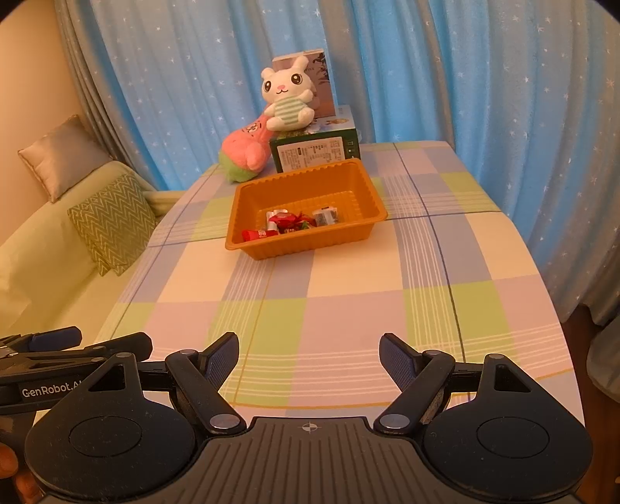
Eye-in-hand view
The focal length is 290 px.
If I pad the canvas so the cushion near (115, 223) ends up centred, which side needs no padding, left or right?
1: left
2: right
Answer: 2
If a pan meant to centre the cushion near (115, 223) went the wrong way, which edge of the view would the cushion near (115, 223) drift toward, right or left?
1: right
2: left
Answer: 2
